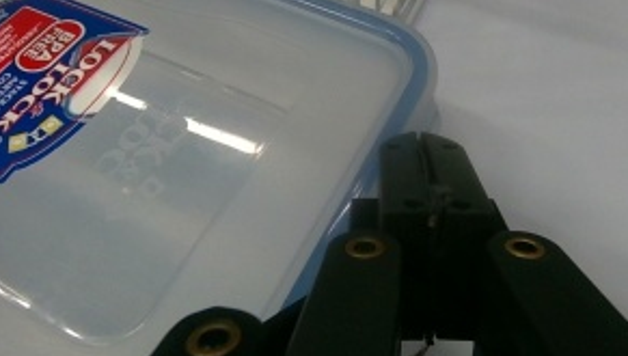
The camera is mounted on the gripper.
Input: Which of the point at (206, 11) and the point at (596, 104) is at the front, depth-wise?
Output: The point at (596, 104) is the nearer one.
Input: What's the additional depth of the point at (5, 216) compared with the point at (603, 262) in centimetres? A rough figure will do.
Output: Around 3 cm deeper.
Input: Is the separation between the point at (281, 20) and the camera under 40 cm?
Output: yes
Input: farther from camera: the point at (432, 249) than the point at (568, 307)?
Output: yes
